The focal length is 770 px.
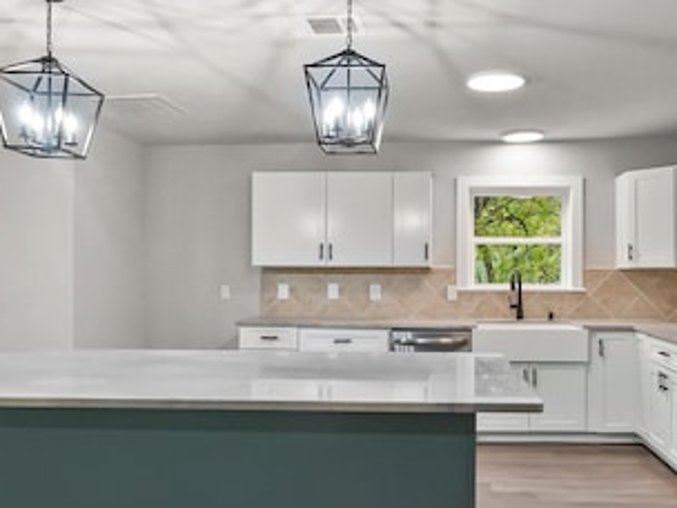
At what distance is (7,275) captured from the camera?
5.49 m

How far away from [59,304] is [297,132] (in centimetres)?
206

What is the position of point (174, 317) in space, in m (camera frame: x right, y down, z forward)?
(-1.32, 0.53, 6.46)

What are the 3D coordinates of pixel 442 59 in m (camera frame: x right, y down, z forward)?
(0.53, -0.97, 3.86)

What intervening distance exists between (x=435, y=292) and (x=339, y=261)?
2.75 ft

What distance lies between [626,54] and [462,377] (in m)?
2.12

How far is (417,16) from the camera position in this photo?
3.26m

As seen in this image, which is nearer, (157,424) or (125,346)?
(157,424)

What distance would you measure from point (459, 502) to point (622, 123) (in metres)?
3.84

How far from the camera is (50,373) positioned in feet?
9.06

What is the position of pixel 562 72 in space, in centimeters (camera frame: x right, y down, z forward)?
(119, -96, 404)

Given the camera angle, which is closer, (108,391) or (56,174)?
(108,391)

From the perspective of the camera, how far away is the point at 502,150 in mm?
6120

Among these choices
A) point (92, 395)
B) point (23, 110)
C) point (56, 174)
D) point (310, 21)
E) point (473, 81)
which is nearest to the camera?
point (92, 395)

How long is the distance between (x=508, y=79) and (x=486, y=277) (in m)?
2.32

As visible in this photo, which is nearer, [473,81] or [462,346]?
[473,81]

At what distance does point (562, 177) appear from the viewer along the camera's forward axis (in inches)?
237

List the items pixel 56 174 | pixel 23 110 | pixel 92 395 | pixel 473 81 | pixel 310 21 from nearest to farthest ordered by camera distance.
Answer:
pixel 92 395
pixel 23 110
pixel 310 21
pixel 473 81
pixel 56 174

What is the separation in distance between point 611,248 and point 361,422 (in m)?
4.20

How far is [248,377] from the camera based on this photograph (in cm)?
257

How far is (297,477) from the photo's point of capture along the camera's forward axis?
7.91ft

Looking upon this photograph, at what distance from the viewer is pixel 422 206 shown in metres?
5.88

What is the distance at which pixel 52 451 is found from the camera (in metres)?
2.53
